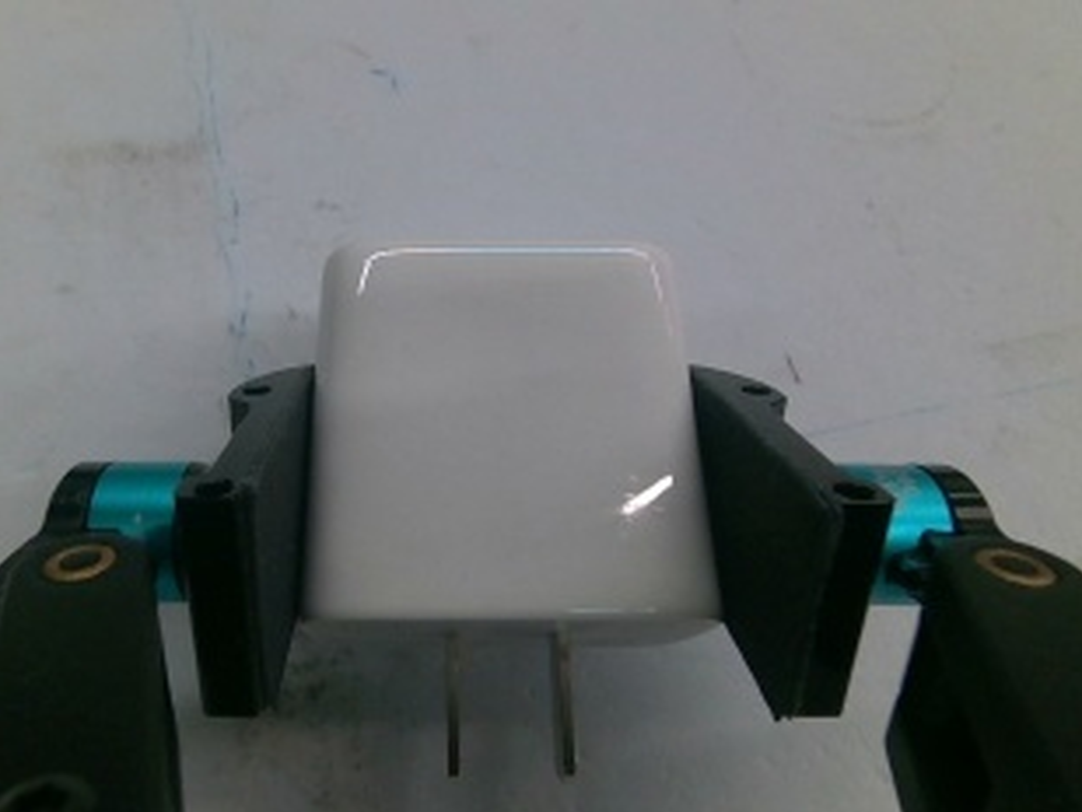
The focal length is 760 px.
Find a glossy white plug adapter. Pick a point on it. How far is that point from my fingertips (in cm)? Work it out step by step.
Where the fingertips would meet: pixel (495, 470), depth ~ 11.4 cm
Glossy white plug adapter: pixel (505, 516), depth ~ 7.7 cm
Ahead = object depth - fingertip depth = 7.7 - 11.4 = -3.7 cm
Right of the fingertips ~ -0.2 cm
Down from the fingertips ~ 0.2 cm
Distance = sqrt(ahead**2 + right**2 + down**2) = sqrt((-3.7)**2 + (-0.2)**2 + 0.2**2) = 3.7 cm
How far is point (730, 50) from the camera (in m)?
0.17
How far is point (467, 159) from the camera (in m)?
0.15
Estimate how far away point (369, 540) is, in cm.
7.6
